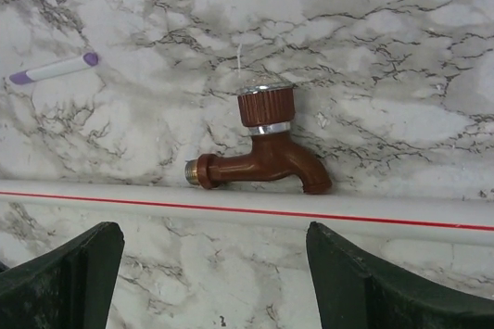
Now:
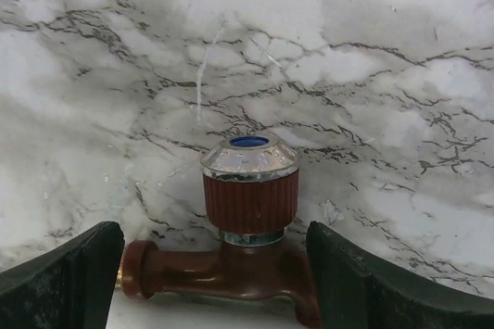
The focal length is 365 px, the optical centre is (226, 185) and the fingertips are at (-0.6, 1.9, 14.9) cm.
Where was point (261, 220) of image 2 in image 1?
[269, 114]
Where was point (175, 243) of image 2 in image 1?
[230, 155]
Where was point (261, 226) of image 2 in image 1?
[270, 119]
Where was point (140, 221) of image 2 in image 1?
[210, 146]
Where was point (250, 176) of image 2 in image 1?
[258, 88]
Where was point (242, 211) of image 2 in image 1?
[257, 110]
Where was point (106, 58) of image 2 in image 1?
[188, 53]
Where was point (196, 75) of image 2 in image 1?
[236, 52]
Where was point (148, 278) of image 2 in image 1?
[213, 172]
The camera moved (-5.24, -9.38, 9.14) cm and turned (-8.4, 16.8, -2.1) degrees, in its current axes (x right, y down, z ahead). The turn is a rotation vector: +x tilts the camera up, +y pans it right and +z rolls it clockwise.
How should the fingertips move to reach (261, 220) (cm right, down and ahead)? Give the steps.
Same point in image 1: (269, 114)
Lens distortion: small
Corrected for the turn = (269, 114) rotated by (8.4, -16.8, 2.1) degrees = (164, 55)
Disparity in y = 55 - 220 = -165 px
Pixels from centre = 55 - 185 = -130 px
Depth = (focal length · move down - pixels from centre · move ahead) / disparity = (365 · (-9.38) - (-130) · 9.14) / (-165) = (-3423.7 - (-1188.2)) / (-165) = -2235.5 / (-165) = 13.5 cm
Right of the camera = (x - centre x) · depth / focal length = (261 - 226) · 13.5 / 365 = 1.3 cm
Down from the camera = (y - centre y) · depth / focal length = (220 - 185) · 13.5 / 365 = 1.3 cm
Offset = (right, down, depth) - fingertips = (1.3, 1.3, 13.5) - (-0.6, 1.9, 14.9) = (1.9, -0.6, -1.4) cm
Would the fingertips close on that exact spot? maybe
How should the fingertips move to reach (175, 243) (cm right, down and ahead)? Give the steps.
Same point in image 1: (230, 155)
Lens distortion: small
Corrected for the turn = (230, 155) rotated by (8.4, -16.8, 2.1) degrees = (121, 95)
Disparity in y = 95 - 243 = -148 px
Pixels from centre = 95 - 185 = -90 px
Depth = (focal length · move down - pixels from centre · move ahead) / disparity = (365 · (-9.38) - (-90) · 9.14) / (-148) = (-3423.7 - (-822.6)) / (-148) = -2601.1 / (-148) = 17.6 cm
Right of the camera = (x - centre x) · depth / focal length = (175 - 226) · 17.6 / 365 = -2.5 cm
Down from the camera = (y - centre y) · depth / focal length = (243 - 185) · 17.6 / 365 = 2.8 cm
Offset = (right, down, depth) - fingertips = (-2.5, 2.8, 17.6) - (-0.6, 1.9, 14.9) = (-1.9, 0.9, 2.7) cm
Would the fingertips close on that exact spot? no
